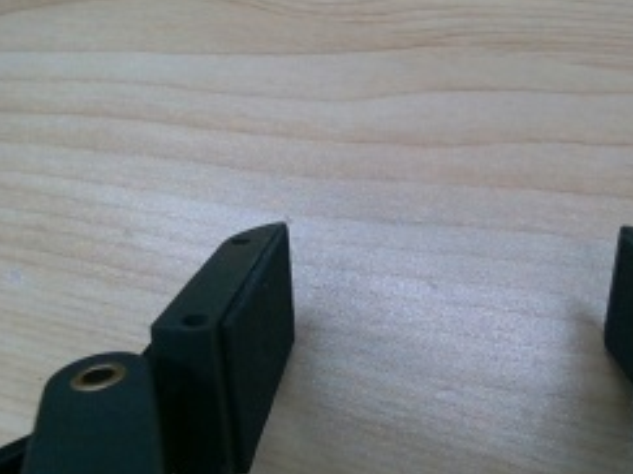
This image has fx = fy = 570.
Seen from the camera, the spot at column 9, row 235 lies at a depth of 13.0 centimetres.
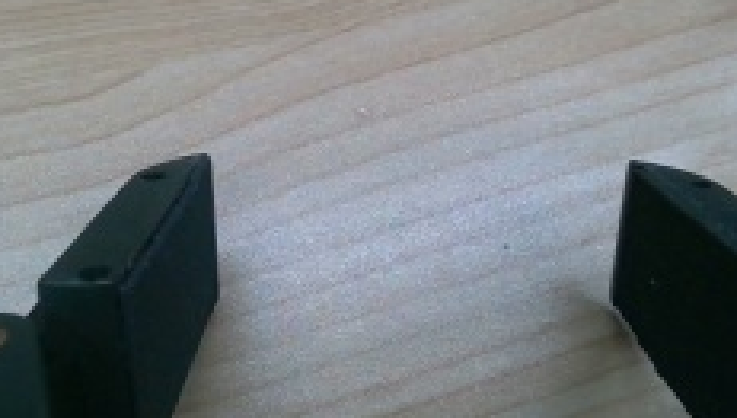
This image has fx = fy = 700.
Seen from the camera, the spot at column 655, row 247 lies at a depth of 8.7 centimetres.
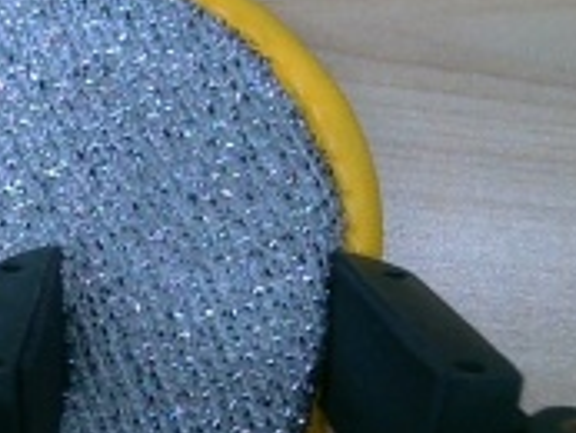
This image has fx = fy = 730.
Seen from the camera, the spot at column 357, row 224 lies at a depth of 10.4 centimetres.
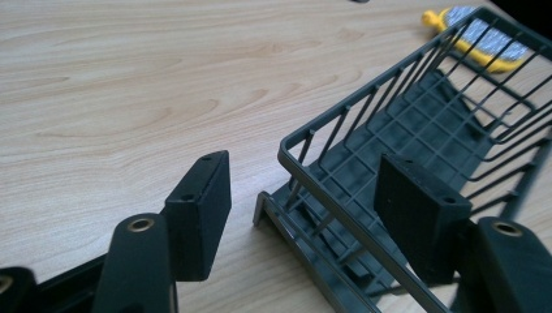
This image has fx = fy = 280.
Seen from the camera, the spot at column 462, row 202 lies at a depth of 6.9 centimetres.
